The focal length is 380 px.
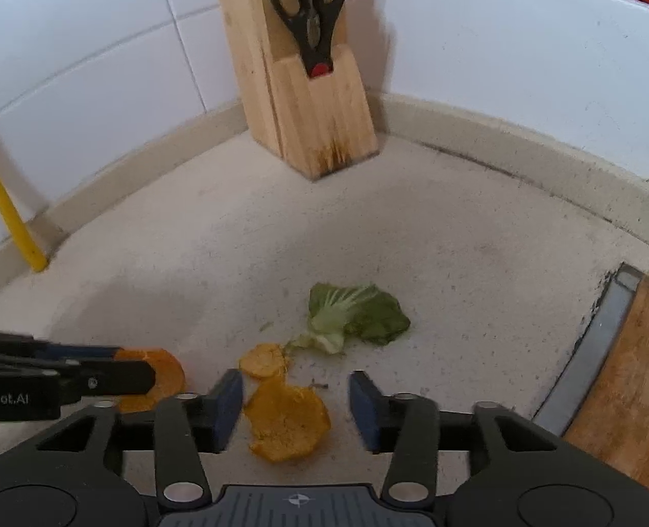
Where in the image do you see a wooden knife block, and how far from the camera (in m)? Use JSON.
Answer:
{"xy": [304, 98], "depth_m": 0.298}

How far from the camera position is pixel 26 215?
335 millimetres

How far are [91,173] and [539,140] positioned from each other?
1.481 ft

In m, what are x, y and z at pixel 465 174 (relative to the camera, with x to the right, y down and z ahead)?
(0.121, -0.077, 0.307)

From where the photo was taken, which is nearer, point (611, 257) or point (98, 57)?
point (611, 257)

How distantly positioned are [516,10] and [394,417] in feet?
0.960

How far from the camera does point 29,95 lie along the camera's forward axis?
285 millimetres

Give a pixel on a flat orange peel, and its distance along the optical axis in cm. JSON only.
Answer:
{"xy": [288, 421], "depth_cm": 16.3}

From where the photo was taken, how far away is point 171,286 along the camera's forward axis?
266 millimetres

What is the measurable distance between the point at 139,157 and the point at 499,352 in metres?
0.409

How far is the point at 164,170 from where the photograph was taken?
42.0cm

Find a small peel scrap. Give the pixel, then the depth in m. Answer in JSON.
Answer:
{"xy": [264, 360], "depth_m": 0.193}

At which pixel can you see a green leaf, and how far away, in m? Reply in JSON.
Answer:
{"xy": [354, 317], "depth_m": 0.203}

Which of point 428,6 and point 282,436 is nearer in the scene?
point 282,436

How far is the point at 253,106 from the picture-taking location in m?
0.377

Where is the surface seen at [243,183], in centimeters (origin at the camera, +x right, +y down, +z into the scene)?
(-7.7, -7.8, 35.8)

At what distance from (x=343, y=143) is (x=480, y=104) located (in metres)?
0.130

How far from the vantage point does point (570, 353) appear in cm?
17.0

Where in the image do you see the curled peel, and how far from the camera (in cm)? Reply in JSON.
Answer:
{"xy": [169, 373], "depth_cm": 19.1}

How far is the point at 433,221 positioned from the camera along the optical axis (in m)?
0.267

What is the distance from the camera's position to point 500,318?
196mm

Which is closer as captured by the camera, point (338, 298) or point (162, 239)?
point (338, 298)

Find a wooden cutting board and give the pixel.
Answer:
(645, 405)
